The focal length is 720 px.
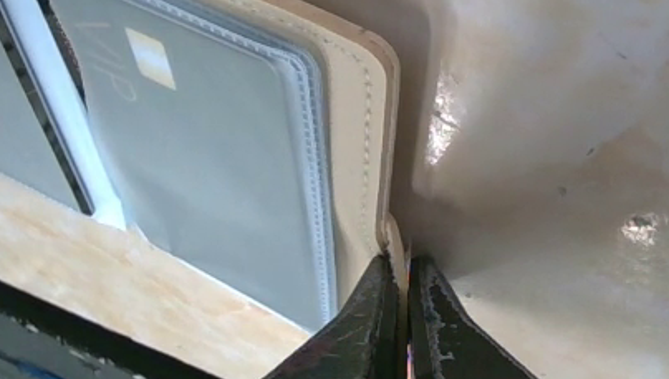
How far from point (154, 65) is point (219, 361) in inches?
6.04

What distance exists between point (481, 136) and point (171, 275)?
140 mm

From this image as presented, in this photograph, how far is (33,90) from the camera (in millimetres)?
169

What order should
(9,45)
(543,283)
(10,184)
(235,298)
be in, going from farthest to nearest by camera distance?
(10,184)
(235,298)
(9,45)
(543,283)

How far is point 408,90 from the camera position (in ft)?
0.375

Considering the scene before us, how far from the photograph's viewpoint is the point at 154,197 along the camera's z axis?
0.578ft

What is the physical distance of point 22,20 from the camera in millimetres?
150

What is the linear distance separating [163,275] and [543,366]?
12.6cm

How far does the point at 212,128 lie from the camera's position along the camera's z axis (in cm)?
14.0

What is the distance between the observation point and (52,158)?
0.626 feet

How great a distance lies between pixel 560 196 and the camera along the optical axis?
112 mm

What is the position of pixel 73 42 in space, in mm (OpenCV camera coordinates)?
(-50, -29, 146)

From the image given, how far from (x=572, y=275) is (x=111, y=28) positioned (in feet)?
0.310

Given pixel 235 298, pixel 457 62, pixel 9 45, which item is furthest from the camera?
pixel 235 298

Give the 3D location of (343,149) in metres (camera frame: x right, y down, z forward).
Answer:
(0.002, -0.007, 0.123)

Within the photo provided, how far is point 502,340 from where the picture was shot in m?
0.152

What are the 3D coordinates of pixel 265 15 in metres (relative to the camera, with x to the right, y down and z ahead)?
(-0.010, -0.026, 0.110)

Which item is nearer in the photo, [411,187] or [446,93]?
[446,93]

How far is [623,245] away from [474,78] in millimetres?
37

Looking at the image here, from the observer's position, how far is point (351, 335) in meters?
0.100

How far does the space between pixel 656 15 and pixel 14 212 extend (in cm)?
23.7

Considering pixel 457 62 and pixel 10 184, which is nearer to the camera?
pixel 457 62

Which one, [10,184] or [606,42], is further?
[10,184]
